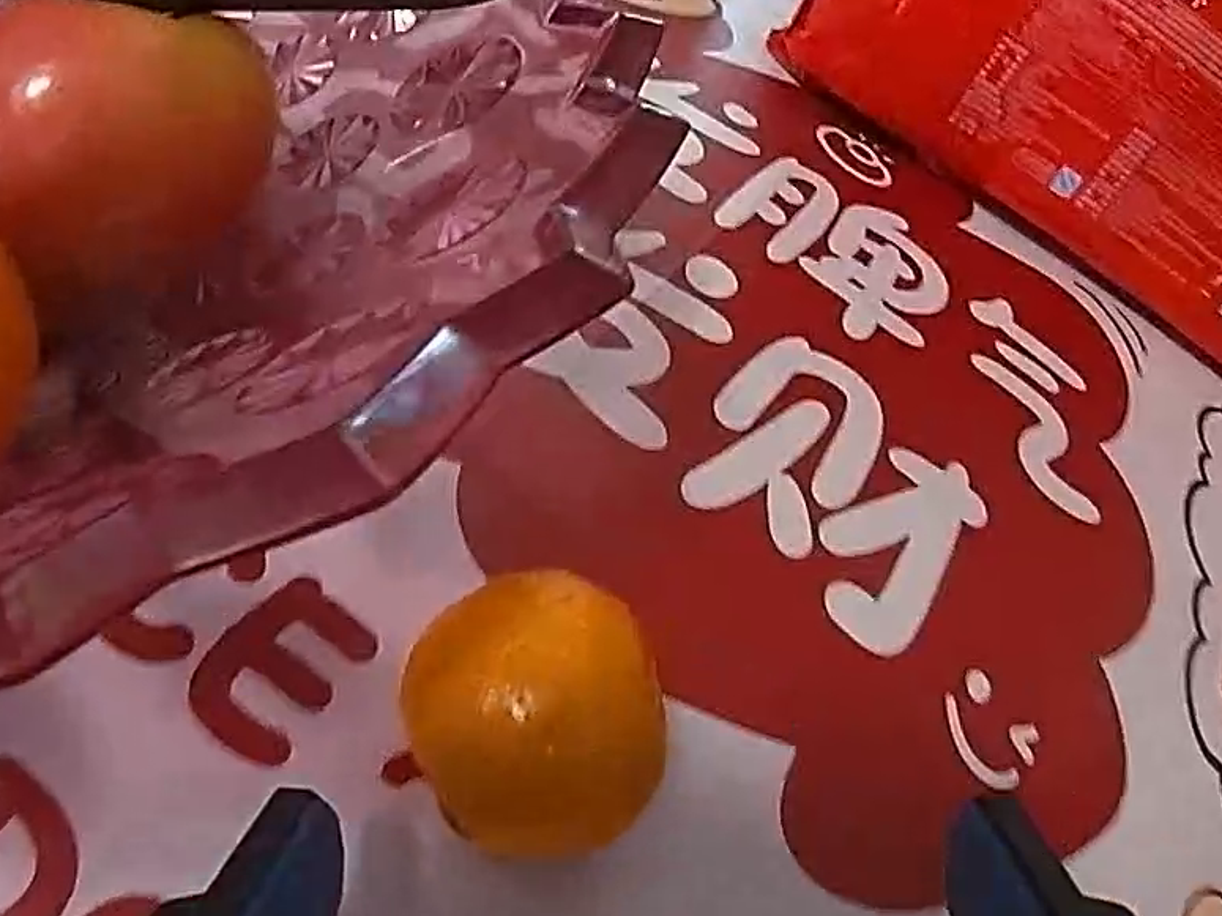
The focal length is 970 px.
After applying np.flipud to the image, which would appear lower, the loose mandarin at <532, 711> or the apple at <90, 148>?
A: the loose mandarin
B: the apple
B
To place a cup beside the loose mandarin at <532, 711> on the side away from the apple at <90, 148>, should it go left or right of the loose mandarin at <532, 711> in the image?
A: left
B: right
B
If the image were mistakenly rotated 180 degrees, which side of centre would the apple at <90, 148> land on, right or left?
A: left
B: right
B
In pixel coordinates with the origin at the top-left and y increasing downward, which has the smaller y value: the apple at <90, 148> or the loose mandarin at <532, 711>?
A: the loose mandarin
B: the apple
B
